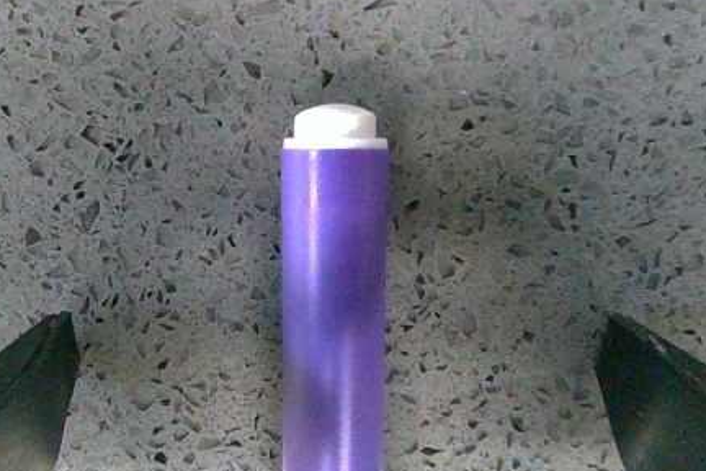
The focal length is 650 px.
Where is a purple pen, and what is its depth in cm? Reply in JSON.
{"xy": [332, 162], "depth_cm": 8.9}
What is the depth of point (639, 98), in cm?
10.1
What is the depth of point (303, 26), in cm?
10.1
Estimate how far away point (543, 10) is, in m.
0.100
